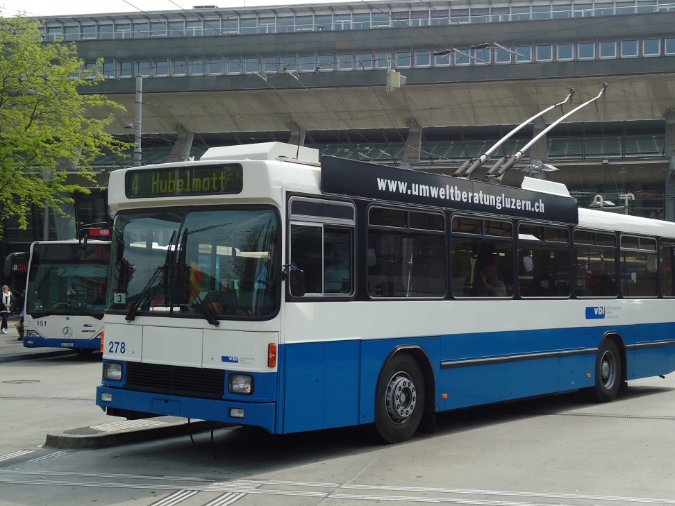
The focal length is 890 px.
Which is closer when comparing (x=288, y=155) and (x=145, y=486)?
(x=145, y=486)

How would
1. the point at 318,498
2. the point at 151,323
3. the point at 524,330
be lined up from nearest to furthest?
the point at 318,498 → the point at 151,323 → the point at 524,330

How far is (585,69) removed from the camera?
38.5 m

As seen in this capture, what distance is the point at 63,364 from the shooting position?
68.2 feet

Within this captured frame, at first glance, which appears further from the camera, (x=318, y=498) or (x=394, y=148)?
(x=394, y=148)

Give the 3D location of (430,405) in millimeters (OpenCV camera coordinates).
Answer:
(1053, 1721, 10065)

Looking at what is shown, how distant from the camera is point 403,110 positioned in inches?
1678

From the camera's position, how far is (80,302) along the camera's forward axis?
70.2 ft

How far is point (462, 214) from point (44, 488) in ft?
18.5

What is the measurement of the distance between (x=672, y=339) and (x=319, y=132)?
3299 centimetres

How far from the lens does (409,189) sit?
992 cm

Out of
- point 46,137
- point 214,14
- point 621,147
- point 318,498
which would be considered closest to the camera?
point 318,498

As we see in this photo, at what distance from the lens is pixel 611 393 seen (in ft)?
45.5

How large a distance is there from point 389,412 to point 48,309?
14110 millimetres

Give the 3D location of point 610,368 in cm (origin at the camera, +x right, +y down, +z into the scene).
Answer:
(430, 183, 1399)

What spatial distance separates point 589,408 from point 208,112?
34022mm

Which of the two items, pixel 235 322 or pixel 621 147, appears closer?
pixel 235 322

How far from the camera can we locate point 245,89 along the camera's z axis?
4182 centimetres

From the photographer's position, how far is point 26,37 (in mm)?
23700

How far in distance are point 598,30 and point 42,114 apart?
27.7m

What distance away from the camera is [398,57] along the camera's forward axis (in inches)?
1727

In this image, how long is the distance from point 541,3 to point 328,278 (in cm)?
4833

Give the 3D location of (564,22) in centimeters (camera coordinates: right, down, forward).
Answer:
(1065, -1080, 4133)
